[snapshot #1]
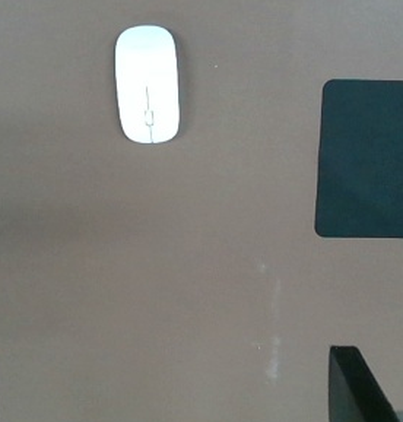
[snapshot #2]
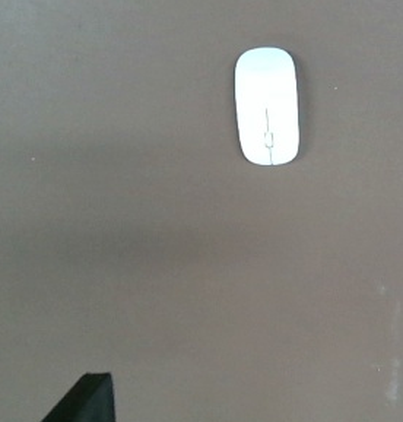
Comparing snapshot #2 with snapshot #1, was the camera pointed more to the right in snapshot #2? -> no
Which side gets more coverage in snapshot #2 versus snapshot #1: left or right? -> left
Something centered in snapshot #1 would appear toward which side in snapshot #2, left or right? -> right
